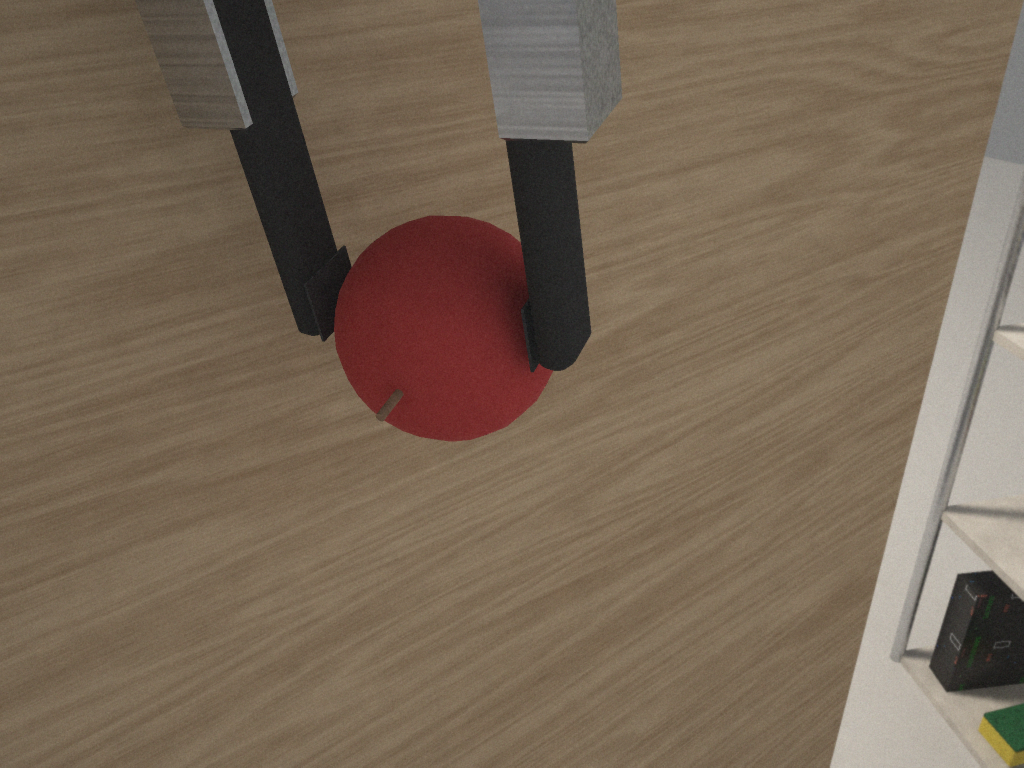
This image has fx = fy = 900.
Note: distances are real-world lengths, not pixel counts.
The direct distance between point (982, 240) and point (494, 339) works out to 3.465 m.
Of point (415, 381) and point (982, 240), the shallower in depth is point (415, 381).
Of the two, point (721, 198) and point (494, 339), the farther is point (721, 198).
The 3D distance between point (721, 198) and point (505, 125) comes to 0.244 m.
For point (271, 140) versus point (505, 125), closer to the camera is point (505, 125).
A straight line from point (415, 381) to point (92, 35) would be 0.120 m long.
Point (92, 35) is at a depth of 0.229 m.
